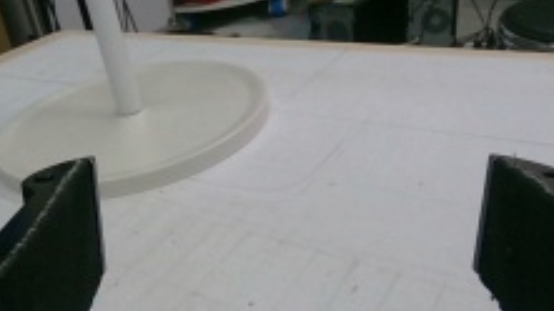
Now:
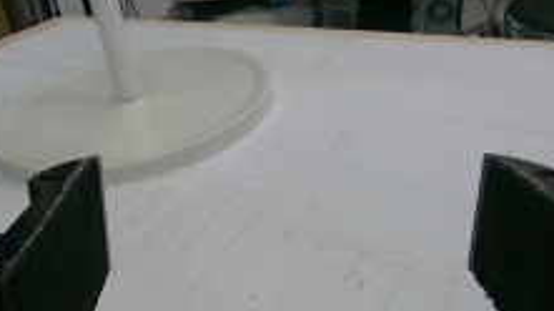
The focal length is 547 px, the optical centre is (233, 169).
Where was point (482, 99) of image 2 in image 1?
[471, 109]
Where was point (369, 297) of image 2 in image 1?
[362, 302]
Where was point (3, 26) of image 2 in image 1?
[4, 41]
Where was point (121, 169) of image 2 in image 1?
[122, 182]
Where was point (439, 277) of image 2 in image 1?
[429, 282]
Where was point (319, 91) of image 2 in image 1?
[314, 103]
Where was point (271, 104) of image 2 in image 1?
[268, 116]
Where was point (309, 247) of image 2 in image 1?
[304, 255]
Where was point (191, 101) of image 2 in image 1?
[190, 114]
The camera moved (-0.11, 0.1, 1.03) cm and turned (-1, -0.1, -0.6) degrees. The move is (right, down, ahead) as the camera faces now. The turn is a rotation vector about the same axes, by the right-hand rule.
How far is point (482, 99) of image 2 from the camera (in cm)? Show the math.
In image 1: (471, 109)
Lens distortion: small
Without the rotation = (471, 109) rotated by (1, 0.1, 0.6) degrees = (473, 102)
Parallax in x = 473 − 482 = -9 px, too small to triangulate
Depth ≈ 34.2 cm
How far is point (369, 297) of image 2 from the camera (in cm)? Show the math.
In image 1: (362, 302)
Lens distortion: small
Without the rotation = (362, 302) rotated by (1, 0.1, 0.6) degrees = (361, 293)
Parallax in x = 361 − 369 = -8 px, too small to triangulate
Depth ≈ 21.6 cm
